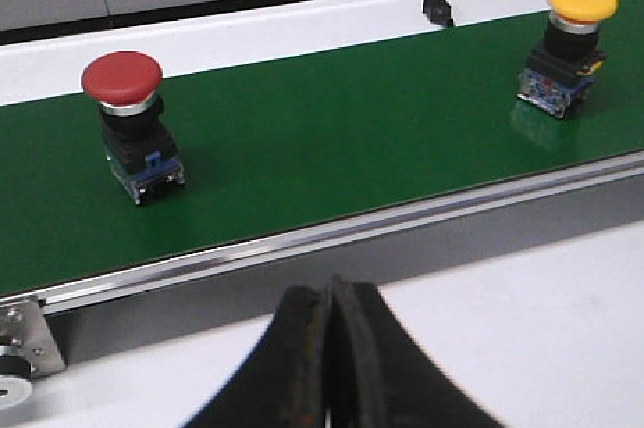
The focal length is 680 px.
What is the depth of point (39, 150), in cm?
39.9
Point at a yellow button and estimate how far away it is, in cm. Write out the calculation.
Position in the image: (583, 2)
Opposite edges: (548, 1), (616, 1)
Span in the image = 616 - 548 = 68 px
True span ≈ 3.5 cm
Distance from the camera = focal length * true span / span in the image = 680 * 3.5 / 68 = 35.0 cm
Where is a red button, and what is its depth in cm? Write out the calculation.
Position in the image: (123, 78)
Opposite edges: (82, 78), (162, 78)
Span in the image = 162 - 82 = 80 px
True span ≈ 3.6 cm
Distance from the camera = focal length * true span / span in the image = 680 * 3.6 / 80 = 30.6 cm
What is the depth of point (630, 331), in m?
0.393
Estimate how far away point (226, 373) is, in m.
0.376
